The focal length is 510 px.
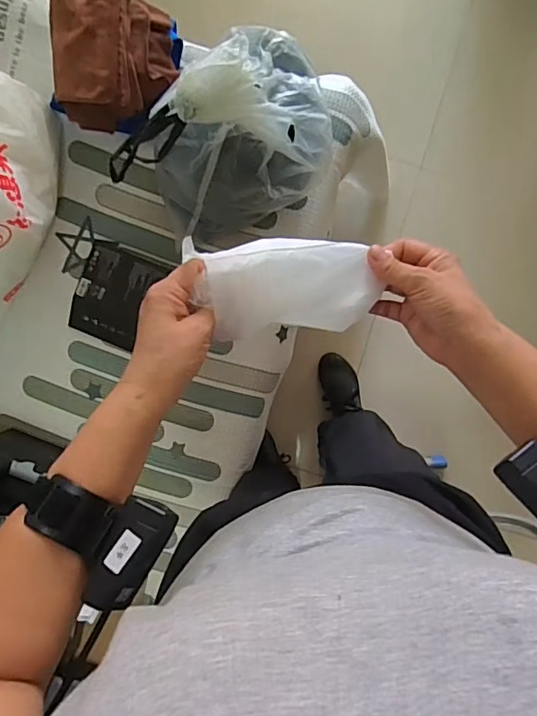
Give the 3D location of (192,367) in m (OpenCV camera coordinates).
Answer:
(-0.054, 0.007, 0.366)

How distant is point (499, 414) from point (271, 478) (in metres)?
0.873

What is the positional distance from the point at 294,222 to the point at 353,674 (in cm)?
72.8

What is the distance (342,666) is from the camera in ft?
0.720

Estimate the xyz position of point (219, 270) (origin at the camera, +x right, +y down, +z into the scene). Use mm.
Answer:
(-35, -63, 369)

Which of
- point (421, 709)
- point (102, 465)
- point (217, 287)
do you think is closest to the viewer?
point (421, 709)

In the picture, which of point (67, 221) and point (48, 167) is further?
point (67, 221)

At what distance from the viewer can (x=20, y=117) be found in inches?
28.35

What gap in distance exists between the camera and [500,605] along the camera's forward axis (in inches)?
8.92

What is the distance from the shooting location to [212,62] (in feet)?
1.931

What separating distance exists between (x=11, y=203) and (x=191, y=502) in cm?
55.0

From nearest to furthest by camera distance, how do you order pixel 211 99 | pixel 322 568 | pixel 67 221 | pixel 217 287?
1. pixel 322 568
2. pixel 217 287
3. pixel 211 99
4. pixel 67 221

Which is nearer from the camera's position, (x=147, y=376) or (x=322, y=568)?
(x=322, y=568)

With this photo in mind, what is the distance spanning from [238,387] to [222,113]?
42.5 centimetres

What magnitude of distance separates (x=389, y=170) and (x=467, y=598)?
110.6cm

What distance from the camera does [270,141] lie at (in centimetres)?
69.9

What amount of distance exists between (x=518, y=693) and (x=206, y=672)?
0.124 meters

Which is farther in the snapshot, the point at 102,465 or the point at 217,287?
the point at 217,287

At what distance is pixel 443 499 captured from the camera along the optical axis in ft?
1.732

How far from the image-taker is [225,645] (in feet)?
0.743

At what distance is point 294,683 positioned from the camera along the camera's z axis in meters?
0.214

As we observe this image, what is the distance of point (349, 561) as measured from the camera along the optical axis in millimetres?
283

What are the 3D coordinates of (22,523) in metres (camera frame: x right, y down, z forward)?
(-0.156, 0.104, 0.321)
